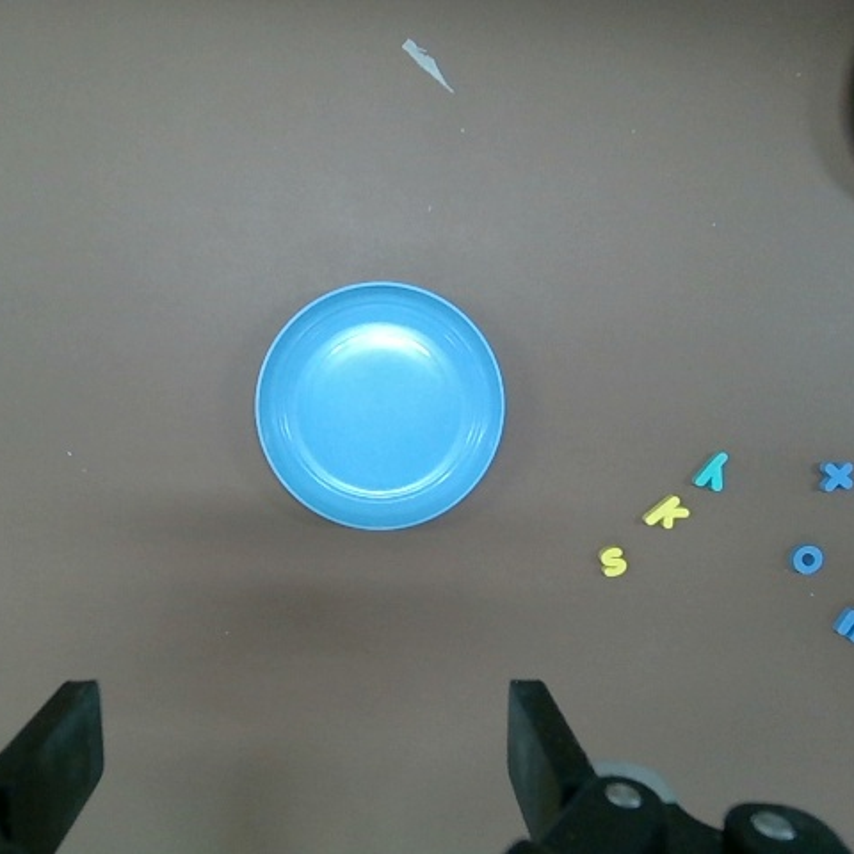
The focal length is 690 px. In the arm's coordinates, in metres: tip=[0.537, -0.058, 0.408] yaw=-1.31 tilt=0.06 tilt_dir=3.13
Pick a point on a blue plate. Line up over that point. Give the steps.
Blue plate: at (378, 404)
Spot straight below the gripper: (345, 440)
Offset right in the image ≈ 0.026 m
Offset up in the image ≈ 0.028 m
Image right, in the arm's axes = (cos(yaw), sin(yaw)) = (cos(-1.31), sin(-1.31)) = (0.258, -0.966)
Image up, in the arm's axes = (-sin(yaw), cos(yaw)) = (0.966, 0.258)
Move = offset right * image right + offset up * image up = 0.026 * (0.258, -0.966) + 0.028 * (0.966, 0.258) = (0.034, -0.018) m
New position = tip + move = (0.537, -0.058) + (0.034, -0.018) = (0.571, -0.076) m
Length of the move = sqrt(0.034^2 + (-0.018)^2) = 0.038 m
Lined up already (within 0.02 m)? 0.038 >= 0.02, so no
